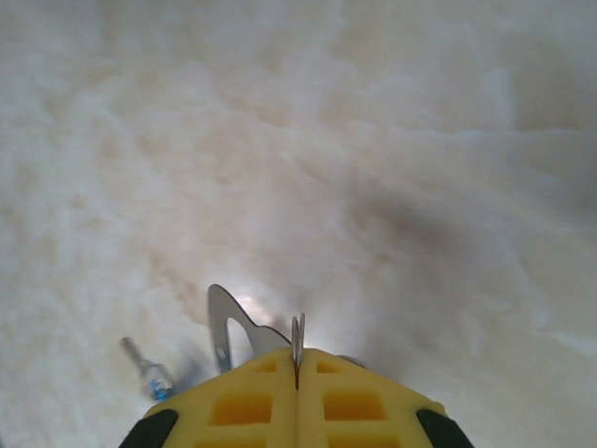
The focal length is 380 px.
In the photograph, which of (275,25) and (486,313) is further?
(275,25)

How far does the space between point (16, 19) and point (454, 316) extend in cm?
42.1

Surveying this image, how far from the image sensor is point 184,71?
0.23 m

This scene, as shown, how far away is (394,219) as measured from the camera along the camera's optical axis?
6.69 inches

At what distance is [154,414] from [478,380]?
5.40 inches

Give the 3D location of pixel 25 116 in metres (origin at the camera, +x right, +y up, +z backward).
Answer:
(-0.239, 0.094, -0.328)

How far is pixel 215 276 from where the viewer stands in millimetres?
222

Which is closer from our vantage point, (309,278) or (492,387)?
(492,387)

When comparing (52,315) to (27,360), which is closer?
(52,315)

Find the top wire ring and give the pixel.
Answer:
[298,332]

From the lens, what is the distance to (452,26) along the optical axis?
0.512 ft

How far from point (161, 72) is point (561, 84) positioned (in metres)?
0.22

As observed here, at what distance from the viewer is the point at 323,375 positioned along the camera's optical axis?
0.08 m

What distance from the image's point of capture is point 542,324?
0.468 ft

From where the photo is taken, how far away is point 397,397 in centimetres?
6.7

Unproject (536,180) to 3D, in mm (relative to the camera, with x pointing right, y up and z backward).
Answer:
(90, 17, -143)

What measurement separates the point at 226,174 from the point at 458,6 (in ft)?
0.45

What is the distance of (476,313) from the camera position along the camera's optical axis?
15.4cm
